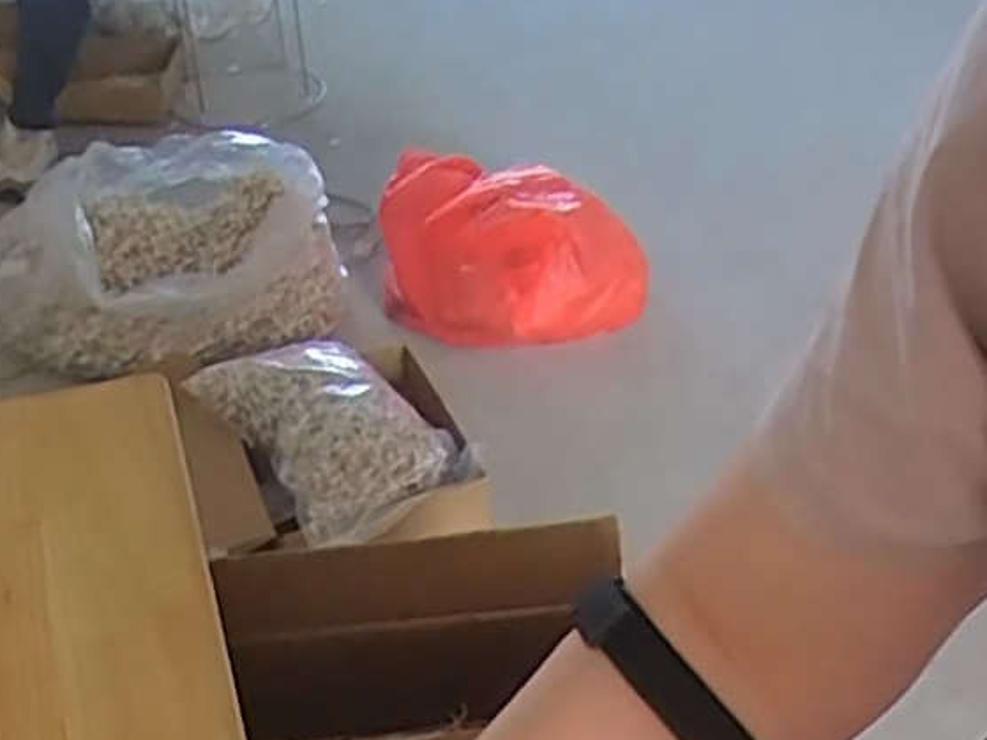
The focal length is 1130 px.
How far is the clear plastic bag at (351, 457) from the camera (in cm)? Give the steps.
Opposite edges: (246, 355), (386, 534)
Actual span: about 28.0 cm
Apparent span = sqrt((386 - 246)^2 + (534 - 355)^2) = 227 px
Depth = focal length * actual span / apparent span = 1130 * 28.0 / 227 = 139.4 cm
